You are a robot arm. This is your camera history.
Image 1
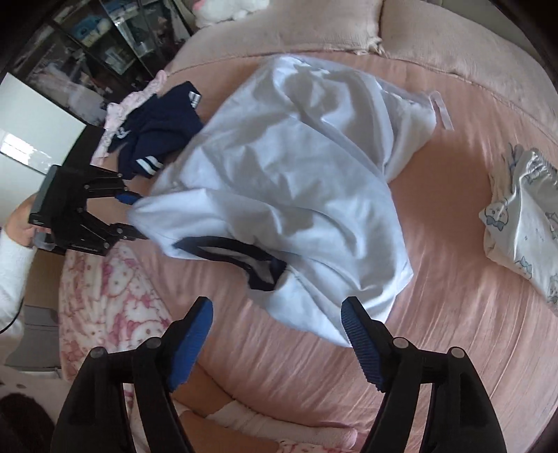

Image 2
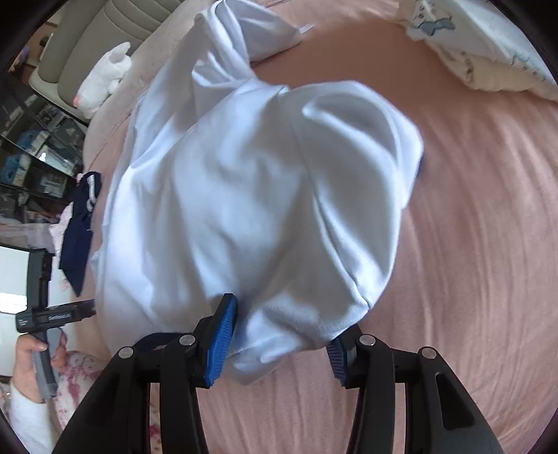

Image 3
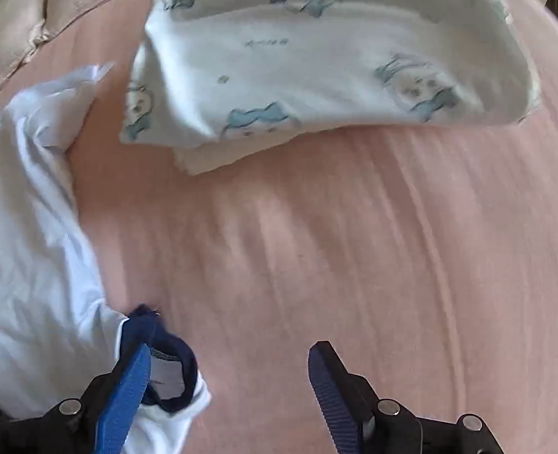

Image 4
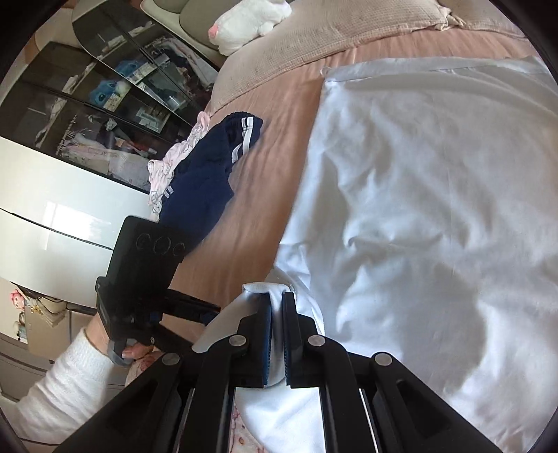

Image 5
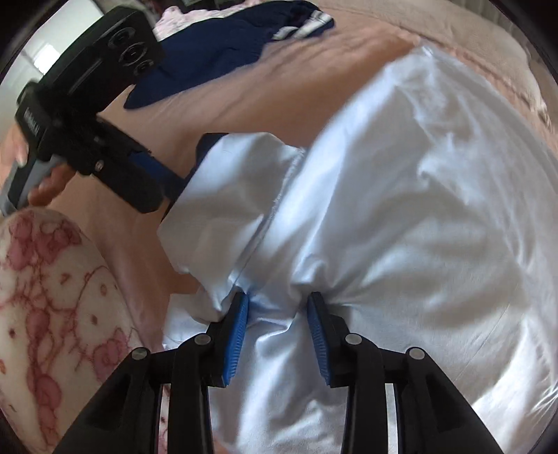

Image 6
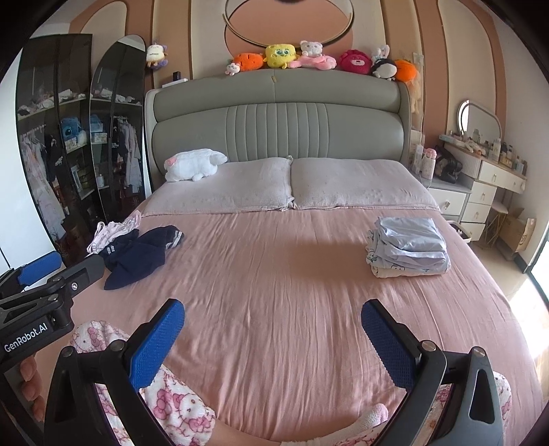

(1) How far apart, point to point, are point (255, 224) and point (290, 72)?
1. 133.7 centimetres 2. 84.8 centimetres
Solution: 2. 84.8 centimetres
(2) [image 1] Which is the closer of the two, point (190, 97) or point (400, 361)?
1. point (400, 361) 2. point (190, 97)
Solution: 1. point (400, 361)
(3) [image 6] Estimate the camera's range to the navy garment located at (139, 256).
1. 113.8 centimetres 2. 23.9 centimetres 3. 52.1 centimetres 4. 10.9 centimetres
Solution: 3. 52.1 centimetres
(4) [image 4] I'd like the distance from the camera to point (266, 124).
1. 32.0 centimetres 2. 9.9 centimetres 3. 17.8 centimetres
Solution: 1. 32.0 centimetres
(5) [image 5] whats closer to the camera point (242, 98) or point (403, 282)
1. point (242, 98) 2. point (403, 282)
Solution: 2. point (403, 282)
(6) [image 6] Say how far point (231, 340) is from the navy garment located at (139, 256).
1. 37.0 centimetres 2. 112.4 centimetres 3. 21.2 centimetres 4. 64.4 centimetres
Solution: 1. 37.0 centimetres
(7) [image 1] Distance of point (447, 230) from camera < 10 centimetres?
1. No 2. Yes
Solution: 1. No
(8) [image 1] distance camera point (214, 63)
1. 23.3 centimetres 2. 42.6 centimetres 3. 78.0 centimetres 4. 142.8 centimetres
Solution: 2. 42.6 centimetres
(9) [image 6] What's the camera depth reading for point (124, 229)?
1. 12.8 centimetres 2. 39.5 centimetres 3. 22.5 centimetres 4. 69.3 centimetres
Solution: 4. 69.3 centimetres
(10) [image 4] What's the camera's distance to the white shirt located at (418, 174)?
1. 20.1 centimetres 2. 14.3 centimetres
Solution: 2. 14.3 centimetres
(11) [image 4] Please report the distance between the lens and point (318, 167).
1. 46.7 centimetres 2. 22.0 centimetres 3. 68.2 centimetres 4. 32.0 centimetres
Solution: 2. 22.0 centimetres
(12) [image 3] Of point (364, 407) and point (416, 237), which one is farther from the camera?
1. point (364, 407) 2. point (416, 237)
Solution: 2. point (416, 237)
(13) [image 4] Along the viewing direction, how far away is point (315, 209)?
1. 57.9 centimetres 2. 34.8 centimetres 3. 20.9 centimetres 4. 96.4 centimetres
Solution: 3. 20.9 centimetres
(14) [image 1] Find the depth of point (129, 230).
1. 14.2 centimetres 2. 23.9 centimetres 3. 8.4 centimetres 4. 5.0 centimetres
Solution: 2. 23.9 centimetres
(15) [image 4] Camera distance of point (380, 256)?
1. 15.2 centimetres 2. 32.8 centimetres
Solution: 1. 15.2 centimetres
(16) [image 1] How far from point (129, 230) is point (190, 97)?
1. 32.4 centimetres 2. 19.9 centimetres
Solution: 1. 32.4 centimetres
